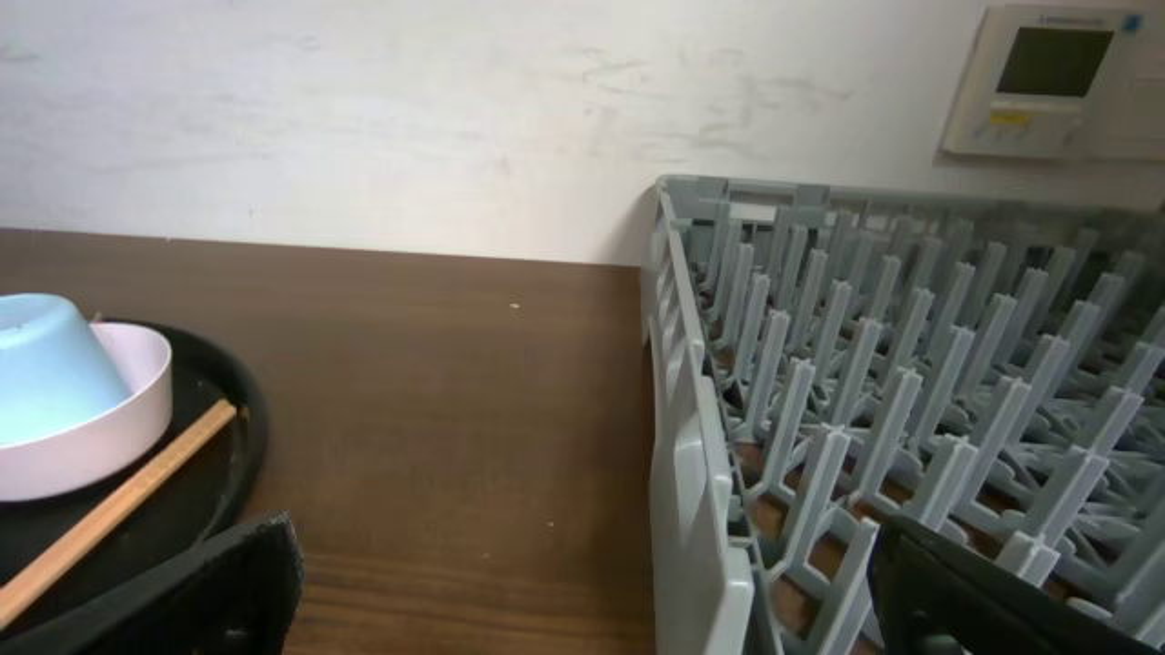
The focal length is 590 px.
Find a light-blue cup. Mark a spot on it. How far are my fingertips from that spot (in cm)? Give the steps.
Where the fingertips would meet: pixel (576, 542), depth ≈ 9.5 cm
Light-blue cup: pixel (62, 384), depth ≈ 30.3 cm
Forward = object depth - fingertip depth = 30.3 - 9.5 = 20.8 cm
Right of the fingertips ≈ -26.6 cm
Down from the fingertips ≈ -0.4 cm
Total distance = √(forward² + right² + down²) = √(20.8² + (-26.6)² + (-0.4)²) = 33.8 cm
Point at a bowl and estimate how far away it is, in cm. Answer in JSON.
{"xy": [59, 463], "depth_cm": 29.8}
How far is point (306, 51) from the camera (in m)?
0.533
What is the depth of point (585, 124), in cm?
55.9
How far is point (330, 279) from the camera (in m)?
0.562
